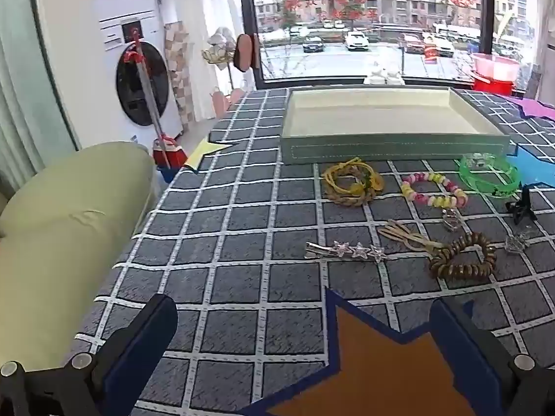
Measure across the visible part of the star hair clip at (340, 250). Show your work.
Actual size ~ 6.1 cm
Endpoints: (305, 248), (384, 253)
Size in pixels = sqrt((384 - 305)**2 + (253 - 248)**2) = 79 px
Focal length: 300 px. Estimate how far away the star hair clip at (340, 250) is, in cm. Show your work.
Depth = focal length * actual size / size in pixels = 300 * 6.1 / 79 = 23.2 cm
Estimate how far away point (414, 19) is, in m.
1.737
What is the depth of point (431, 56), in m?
1.868
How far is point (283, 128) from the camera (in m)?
0.354
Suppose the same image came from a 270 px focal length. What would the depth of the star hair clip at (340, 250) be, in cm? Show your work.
Depth = focal length * actual size / size in pixels = 270 * 6.1 / 79 = 20.8 cm
